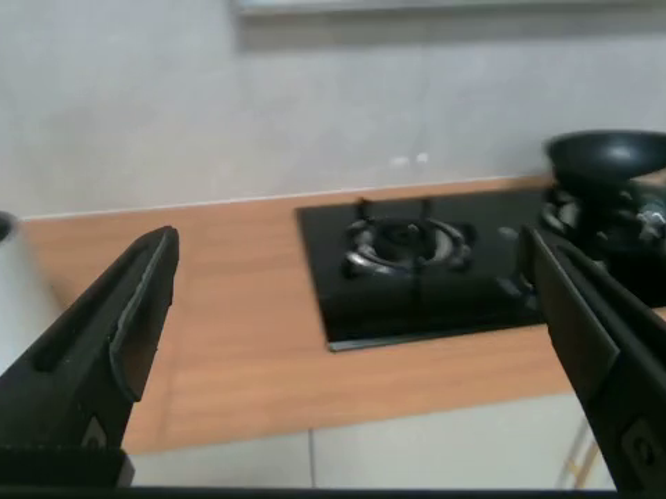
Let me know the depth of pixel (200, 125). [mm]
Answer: 864 millimetres
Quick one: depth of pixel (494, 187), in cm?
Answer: 98.3 centimetres
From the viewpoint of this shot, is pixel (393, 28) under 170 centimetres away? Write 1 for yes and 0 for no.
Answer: 1
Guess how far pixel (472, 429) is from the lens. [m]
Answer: 0.509 metres
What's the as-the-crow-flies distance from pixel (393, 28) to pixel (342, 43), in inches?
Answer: 3.8 inches
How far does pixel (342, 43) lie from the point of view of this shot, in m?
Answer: 0.827 metres
